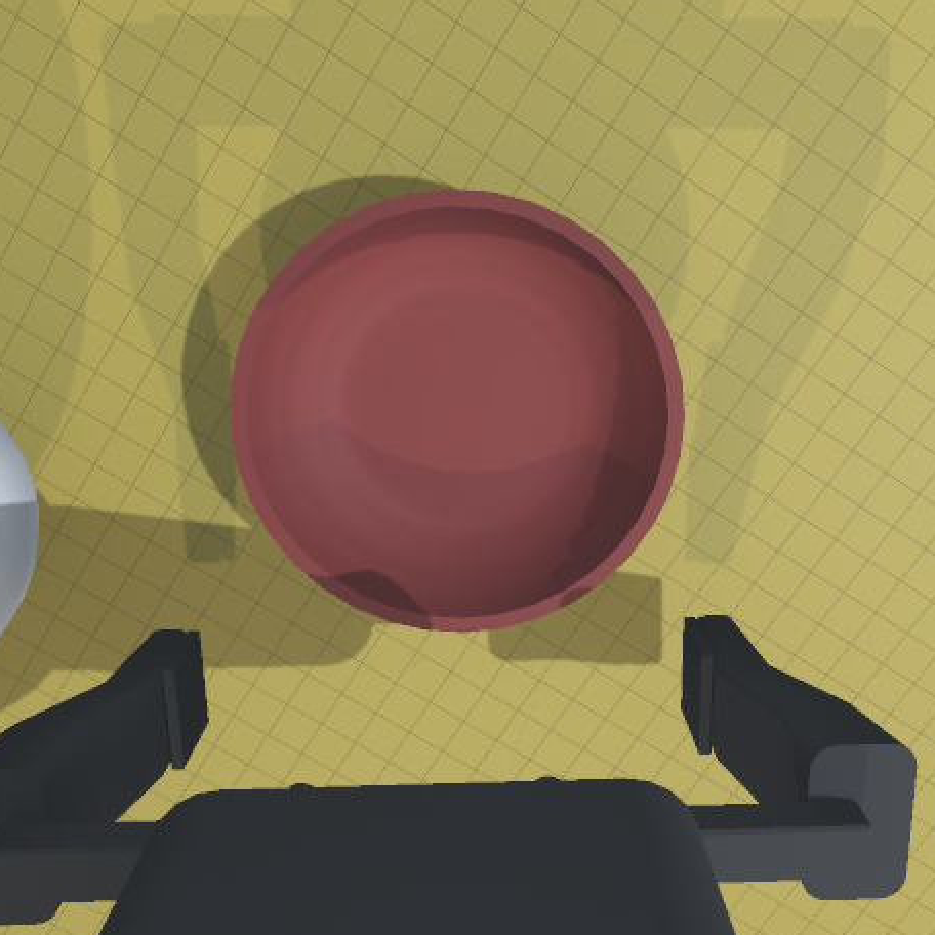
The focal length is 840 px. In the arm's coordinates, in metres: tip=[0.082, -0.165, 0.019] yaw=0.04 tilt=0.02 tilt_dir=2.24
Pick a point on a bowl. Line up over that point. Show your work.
Bowl: at (456, 411)
Spot straight below the gripper: (448, 632)
Error right in the image ~ 0.004 m
Error up in the image ~ 0.051 m
Image right, in the arm's axes = (cos(yaw), sin(yaw)) = (cos(0.04), sin(0.04)) = (0.999, 0.040)
Image up, in the arm's axes = (-sin(yaw), cos(yaw)) = (-0.040, 0.999)
Move = error right * image right + error up * image up = 0.004 * (0.999, 0.040) + 0.051 * (-0.040, 0.999) = (0.002, 0.051) m
Target = tip + move = (0.082, -0.165) + (0.002, 0.051) = (0.084, -0.114) m
Distance to move = sqrt(0.002**2 + 0.051**2) = 0.051 m
Already lined up (within 0.02 m)? 0.051 >= 0.02, so no
